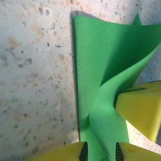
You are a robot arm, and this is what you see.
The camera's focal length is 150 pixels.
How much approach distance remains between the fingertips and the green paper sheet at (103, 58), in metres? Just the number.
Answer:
0.033
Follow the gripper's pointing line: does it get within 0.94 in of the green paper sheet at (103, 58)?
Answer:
No.
